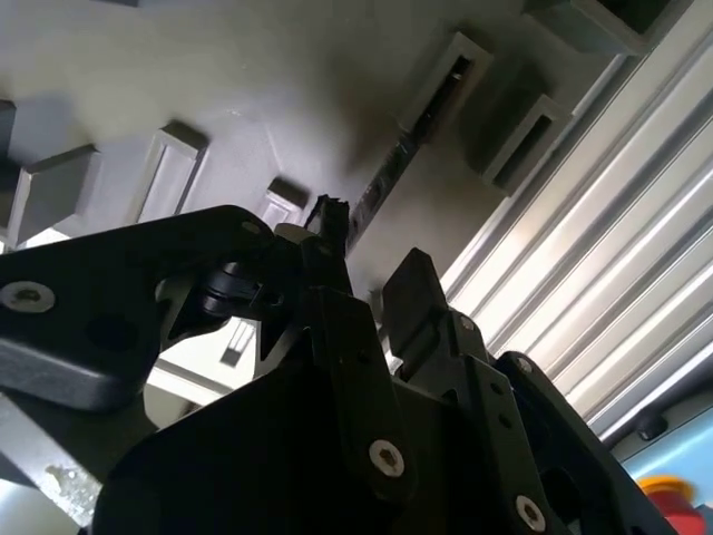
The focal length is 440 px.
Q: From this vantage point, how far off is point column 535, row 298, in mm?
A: around 220 mm
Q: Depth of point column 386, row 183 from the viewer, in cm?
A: around 17.3 cm
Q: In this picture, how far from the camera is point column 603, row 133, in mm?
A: around 182 mm
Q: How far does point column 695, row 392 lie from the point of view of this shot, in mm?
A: around 244 mm
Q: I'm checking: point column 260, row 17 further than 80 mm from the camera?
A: yes
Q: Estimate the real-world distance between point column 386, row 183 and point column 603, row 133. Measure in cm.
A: around 9.5 cm
